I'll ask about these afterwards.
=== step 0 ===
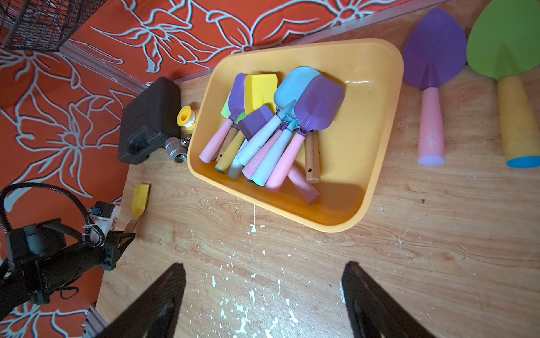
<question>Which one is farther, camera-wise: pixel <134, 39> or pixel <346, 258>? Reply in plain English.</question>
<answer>Comparing how far pixel <134, 39> and pixel <346, 258> are from the camera, the farther is pixel <134, 39>.</answer>
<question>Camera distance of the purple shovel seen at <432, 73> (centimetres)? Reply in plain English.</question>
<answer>The z-distance from the camera to the purple shovel seen at <432, 73> is 26.4 centimeters.</answer>
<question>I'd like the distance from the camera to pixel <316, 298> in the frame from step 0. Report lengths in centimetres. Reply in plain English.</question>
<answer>From the lens, pixel <316, 298> in the frame from step 0 is about 28.9 centimeters away.</answer>
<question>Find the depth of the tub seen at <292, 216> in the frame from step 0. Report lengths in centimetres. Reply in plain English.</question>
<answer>Measured from the camera, the tub seen at <292, 216> in the frame from step 0 is 26.1 centimeters away.</answer>
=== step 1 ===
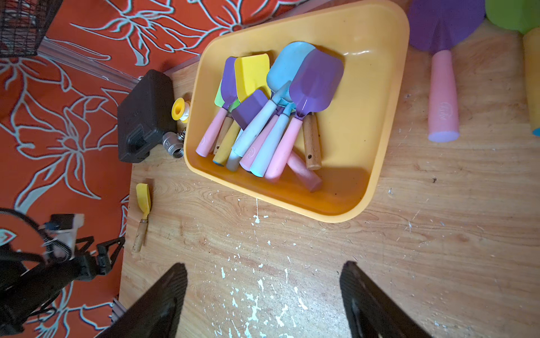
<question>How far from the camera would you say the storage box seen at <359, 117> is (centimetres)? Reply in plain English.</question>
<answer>Relative to the camera, the storage box seen at <359, 117> sits at a depth of 27.7 centimeters.</answer>
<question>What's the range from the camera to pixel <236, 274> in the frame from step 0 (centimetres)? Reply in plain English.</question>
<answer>Seen from the camera, pixel <236, 274> in the frame from step 0 lies at a depth of 36.9 centimeters.</answer>
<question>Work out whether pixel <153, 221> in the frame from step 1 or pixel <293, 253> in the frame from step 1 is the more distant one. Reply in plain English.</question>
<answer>From the camera's viewpoint, the farther of pixel <153, 221> in the frame from step 1 and pixel <293, 253> in the frame from step 1 is pixel <153, 221> in the frame from step 1.</answer>
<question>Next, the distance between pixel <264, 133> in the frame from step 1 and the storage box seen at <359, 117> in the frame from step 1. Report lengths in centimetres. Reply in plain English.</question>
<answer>From pixel <264, 133> in the frame from step 1 to the storage box seen at <359, 117> in the frame from step 1 it is 14.8 centimeters.</answer>
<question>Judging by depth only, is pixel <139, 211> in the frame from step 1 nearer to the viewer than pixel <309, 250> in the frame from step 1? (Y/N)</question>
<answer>N</answer>
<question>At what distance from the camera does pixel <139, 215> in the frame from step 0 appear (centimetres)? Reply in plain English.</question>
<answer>Pixel <139, 215> in the frame from step 0 appears at a camera distance of 57.5 centimeters.</answer>
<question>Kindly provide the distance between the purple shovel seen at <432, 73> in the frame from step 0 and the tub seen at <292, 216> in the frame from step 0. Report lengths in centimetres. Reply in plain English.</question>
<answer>The distance separating the purple shovel seen at <432, 73> in the frame from step 0 and the tub seen at <292, 216> in the frame from step 0 is roughly 27.1 centimeters.</answer>
